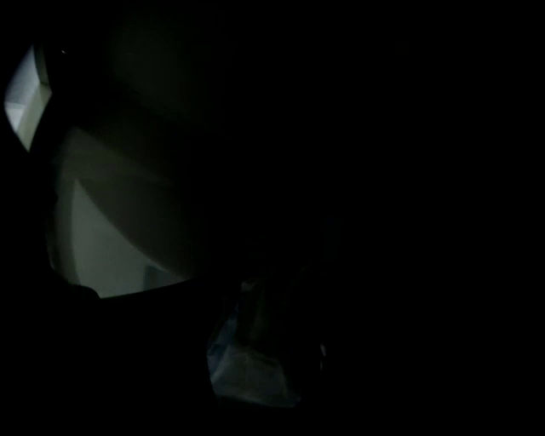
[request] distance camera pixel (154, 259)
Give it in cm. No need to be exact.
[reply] ~10 centimetres.
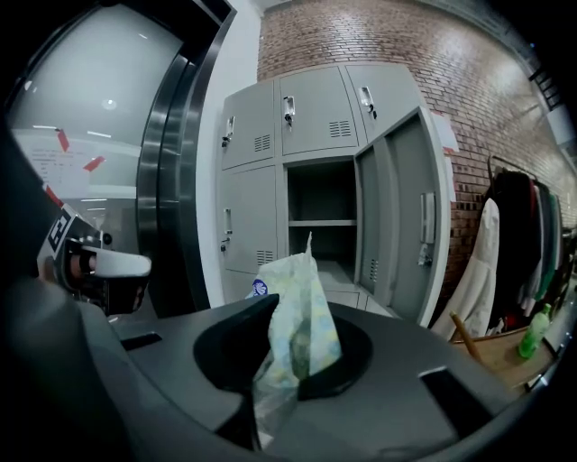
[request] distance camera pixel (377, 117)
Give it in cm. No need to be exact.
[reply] ~34 centimetres.
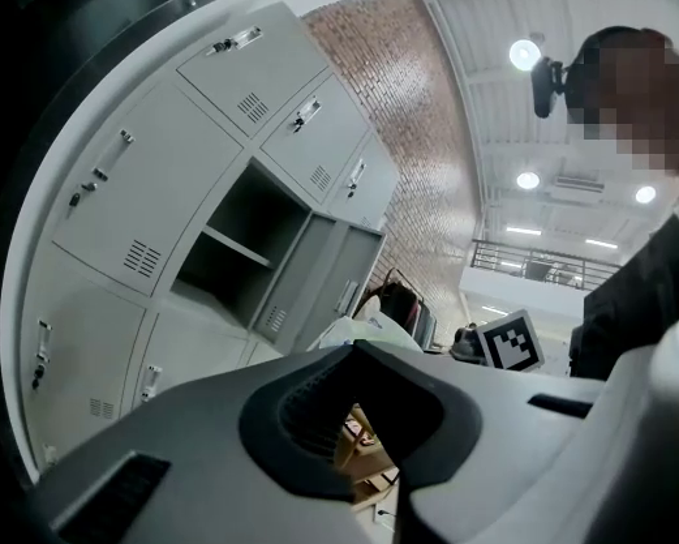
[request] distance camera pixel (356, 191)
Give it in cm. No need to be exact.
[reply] ~72 centimetres.
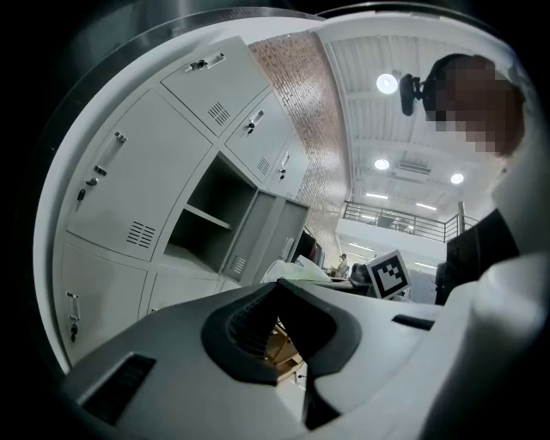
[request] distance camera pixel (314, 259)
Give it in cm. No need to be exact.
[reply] ~131 centimetres.
